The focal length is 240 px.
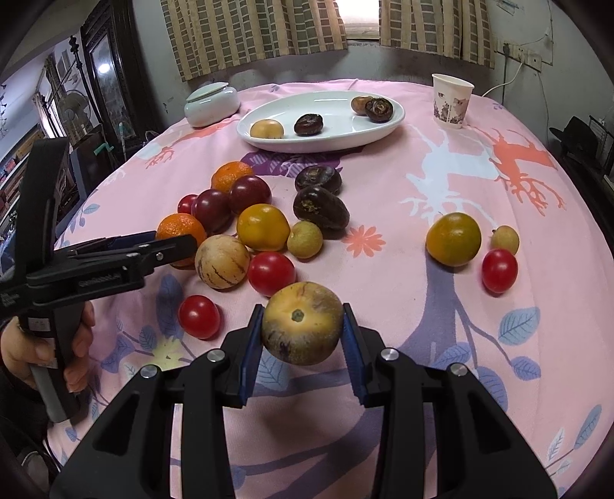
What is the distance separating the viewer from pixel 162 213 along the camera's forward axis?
0.256 metres

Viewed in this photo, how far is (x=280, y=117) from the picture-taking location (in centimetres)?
37.4

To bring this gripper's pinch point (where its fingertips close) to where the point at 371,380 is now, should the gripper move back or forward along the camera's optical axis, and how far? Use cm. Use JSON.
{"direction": "back", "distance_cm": 6.2}

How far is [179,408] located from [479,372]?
0.189 meters

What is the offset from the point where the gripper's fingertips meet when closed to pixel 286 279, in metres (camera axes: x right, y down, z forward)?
(-0.012, -0.018, 0.018)

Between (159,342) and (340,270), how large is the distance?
0.151 metres

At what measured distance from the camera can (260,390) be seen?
12.1 centimetres

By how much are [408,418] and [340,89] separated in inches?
23.17

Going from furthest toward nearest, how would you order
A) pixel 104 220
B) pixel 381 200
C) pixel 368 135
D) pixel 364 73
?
pixel 364 73 > pixel 104 220 > pixel 368 135 > pixel 381 200

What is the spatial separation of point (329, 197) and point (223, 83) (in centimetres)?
48.4

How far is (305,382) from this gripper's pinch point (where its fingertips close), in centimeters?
4.1

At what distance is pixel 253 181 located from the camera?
0.646 ft

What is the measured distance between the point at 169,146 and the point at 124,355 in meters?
0.449

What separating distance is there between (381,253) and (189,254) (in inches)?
5.72

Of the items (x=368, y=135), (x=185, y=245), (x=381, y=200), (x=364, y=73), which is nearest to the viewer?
(x=185, y=245)

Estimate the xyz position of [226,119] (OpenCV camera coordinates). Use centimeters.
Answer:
(-17.5, -29.8, 45.5)

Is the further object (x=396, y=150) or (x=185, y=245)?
(x=396, y=150)

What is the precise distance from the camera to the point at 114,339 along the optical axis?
15.0cm

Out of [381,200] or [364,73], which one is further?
[364,73]

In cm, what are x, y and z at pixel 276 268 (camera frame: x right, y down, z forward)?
(-1.7, 1.1, 14.6)

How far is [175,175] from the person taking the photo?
31.4 cm

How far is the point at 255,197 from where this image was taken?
0.639ft

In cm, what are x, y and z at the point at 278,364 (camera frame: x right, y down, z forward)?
(-1.5, 6.9, 13.2)

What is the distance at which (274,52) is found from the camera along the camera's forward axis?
2.325ft

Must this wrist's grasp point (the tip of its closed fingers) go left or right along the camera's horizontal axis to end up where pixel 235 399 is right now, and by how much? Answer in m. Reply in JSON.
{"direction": "left", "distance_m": 0.023}

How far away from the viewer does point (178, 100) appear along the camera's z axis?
1.154 meters
